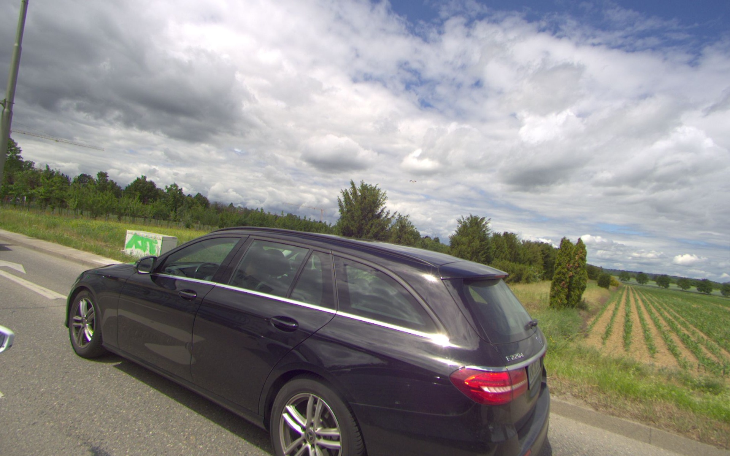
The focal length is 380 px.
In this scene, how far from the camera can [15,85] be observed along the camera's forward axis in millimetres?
17049

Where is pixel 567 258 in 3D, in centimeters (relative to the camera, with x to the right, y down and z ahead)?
(1053, 104, 1969)

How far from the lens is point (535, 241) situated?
5754 centimetres

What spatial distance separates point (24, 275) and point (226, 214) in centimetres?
6901

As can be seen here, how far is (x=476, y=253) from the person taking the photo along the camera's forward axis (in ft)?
102

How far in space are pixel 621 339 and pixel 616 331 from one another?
107 inches

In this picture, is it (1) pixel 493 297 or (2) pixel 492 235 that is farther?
(2) pixel 492 235

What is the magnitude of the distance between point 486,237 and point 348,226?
18193 millimetres

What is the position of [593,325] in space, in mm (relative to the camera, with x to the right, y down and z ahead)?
(11748, 4322, 19417)

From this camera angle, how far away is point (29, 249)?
10751mm

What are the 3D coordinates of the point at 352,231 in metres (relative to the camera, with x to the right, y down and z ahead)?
(-0.70, -0.31, 18.64)

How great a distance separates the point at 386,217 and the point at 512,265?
21.1 metres

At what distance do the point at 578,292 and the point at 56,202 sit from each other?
69467 mm

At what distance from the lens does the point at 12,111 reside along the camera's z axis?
56.1ft

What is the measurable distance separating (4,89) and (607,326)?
31397mm

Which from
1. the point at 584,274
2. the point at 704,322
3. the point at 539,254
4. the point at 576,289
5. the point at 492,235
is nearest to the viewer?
the point at 576,289

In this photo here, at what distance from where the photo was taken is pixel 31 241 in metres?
11.8

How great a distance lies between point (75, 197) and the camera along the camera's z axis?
49.8m

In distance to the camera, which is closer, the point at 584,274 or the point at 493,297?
the point at 493,297

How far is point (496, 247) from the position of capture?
37994mm

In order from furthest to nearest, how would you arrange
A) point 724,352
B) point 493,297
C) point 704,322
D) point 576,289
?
point 704,322 > point 576,289 > point 724,352 > point 493,297

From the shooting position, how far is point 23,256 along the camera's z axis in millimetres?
9497

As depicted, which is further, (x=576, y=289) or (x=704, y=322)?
(x=704, y=322)
